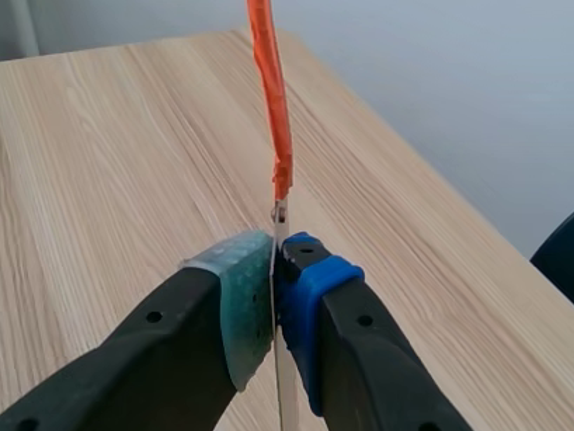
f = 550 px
Say whether the surface at 21,348 sits closer to the lens than the surface at 427,278 does. Yes
Say whether the surface at 425,430 sits closer to the lens than the surface at 149,86 does. Yes
Say whether the surface at 27,406 sits closer to the lens than the surface at 420,170 does. Yes
How far does the camera sit from the surface at 214,18? Roughly 113.4 centimetres
What's the as-the-crow-flies distance from the surface at 420,170 to the surface at 427,278? Roughly 15.5 centimetres
